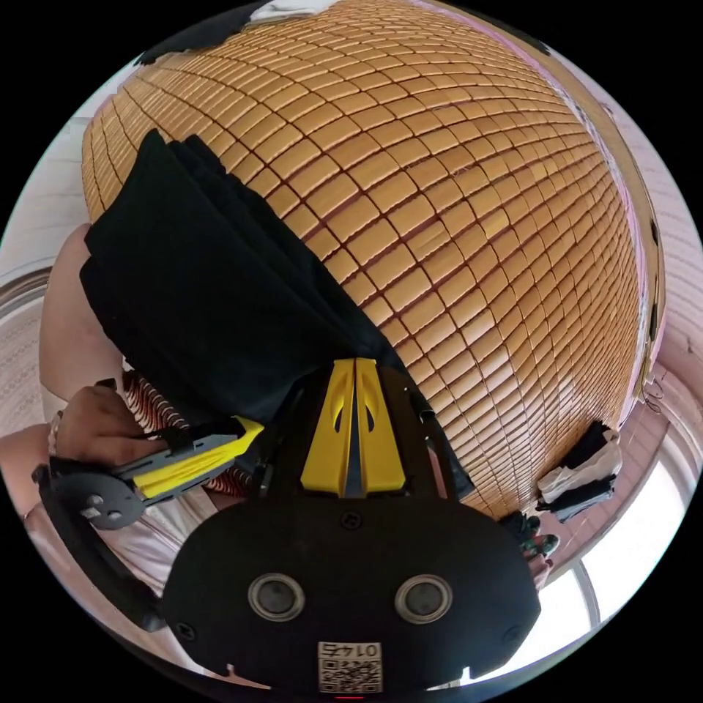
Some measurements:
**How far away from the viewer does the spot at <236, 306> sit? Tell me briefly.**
Depth: 0.158 m.

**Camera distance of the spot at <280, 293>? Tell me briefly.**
Close to 0.159 m.

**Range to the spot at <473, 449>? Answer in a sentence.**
It's 0.269 m away.

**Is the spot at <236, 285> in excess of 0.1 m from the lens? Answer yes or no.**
yes

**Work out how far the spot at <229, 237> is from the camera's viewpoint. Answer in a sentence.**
It's 0.136 m away.

